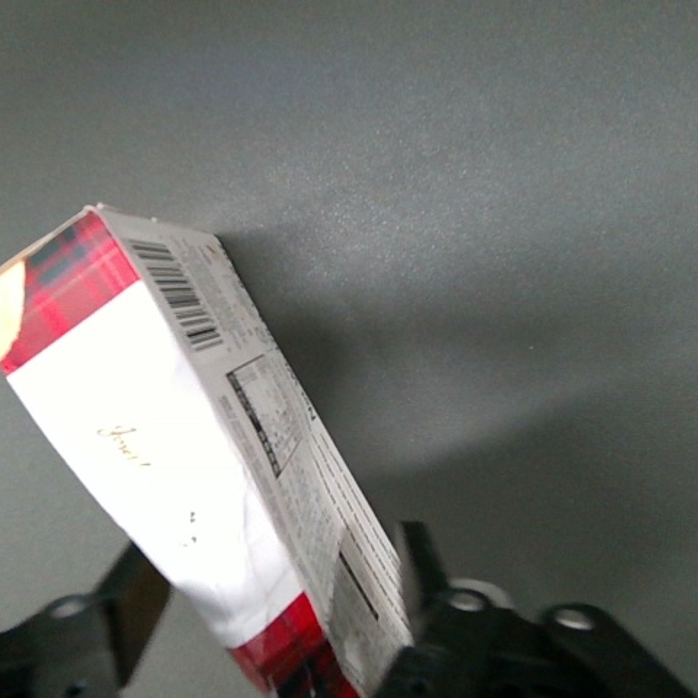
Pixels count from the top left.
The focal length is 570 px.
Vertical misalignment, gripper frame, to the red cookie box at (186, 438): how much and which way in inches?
Up: 1.8 inches

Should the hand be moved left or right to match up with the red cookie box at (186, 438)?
Left

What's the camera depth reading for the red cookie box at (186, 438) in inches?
4.4 inches

